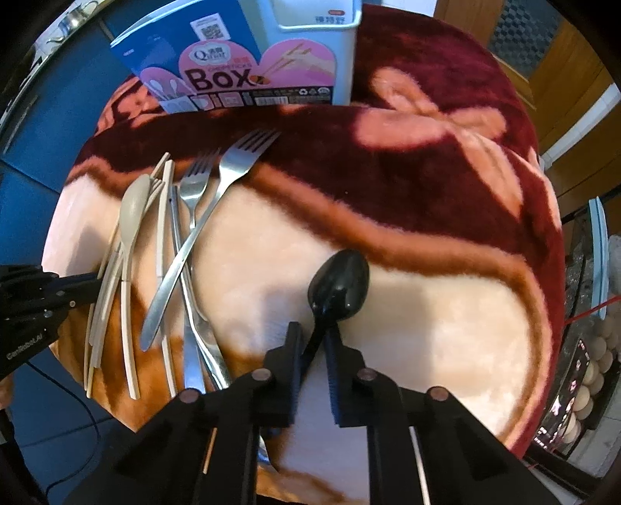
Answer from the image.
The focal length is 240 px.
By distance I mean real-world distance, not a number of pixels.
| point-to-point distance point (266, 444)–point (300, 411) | 3.5 cm |
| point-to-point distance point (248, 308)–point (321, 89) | 16.0 cm |
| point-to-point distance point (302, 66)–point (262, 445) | 23.9 cm |
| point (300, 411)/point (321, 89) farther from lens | Point (321, 89) |
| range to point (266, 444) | 11.4 cm |
